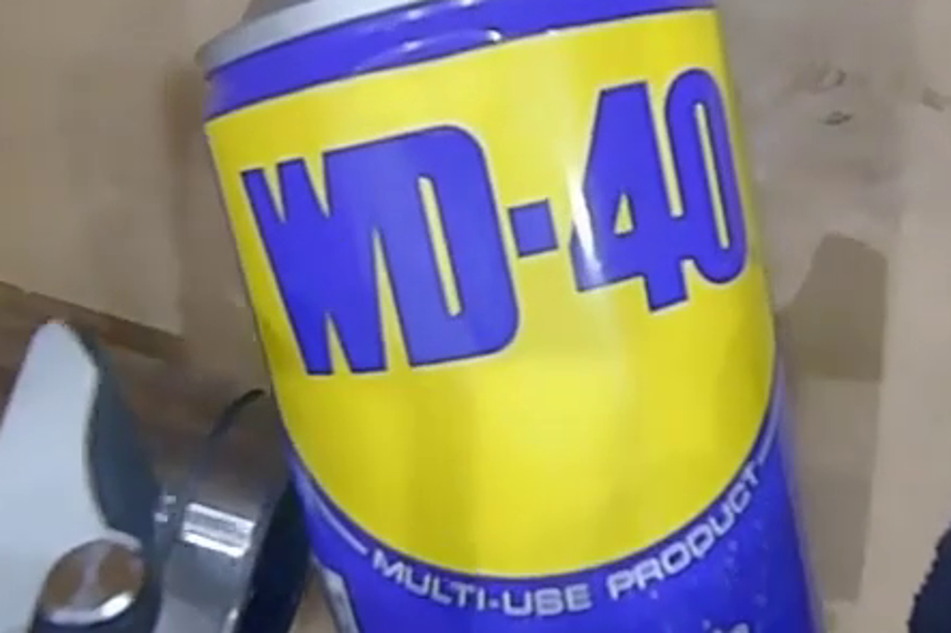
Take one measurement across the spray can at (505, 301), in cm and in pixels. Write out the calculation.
Actual span ≈ 5.6 cm
Edges: (268, 362), (755, 238)
Span in pixels = √((755 - 268)² + (362 - 238)²) = 503 px
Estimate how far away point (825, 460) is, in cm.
17.0
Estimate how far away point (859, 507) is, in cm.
17.1
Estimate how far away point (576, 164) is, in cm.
10.2
